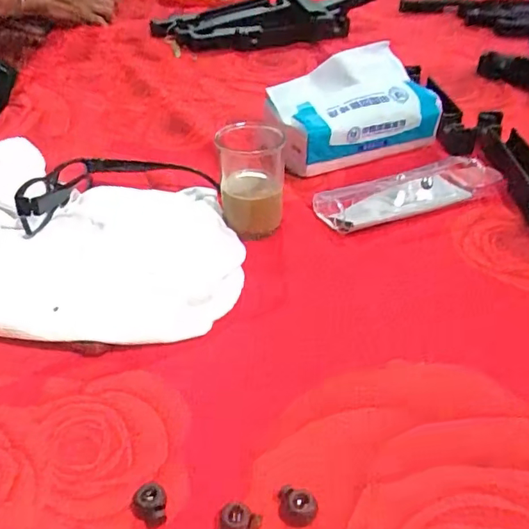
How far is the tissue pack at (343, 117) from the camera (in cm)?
50.9
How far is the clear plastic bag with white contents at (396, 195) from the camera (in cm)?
44.4
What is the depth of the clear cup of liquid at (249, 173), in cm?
40.7
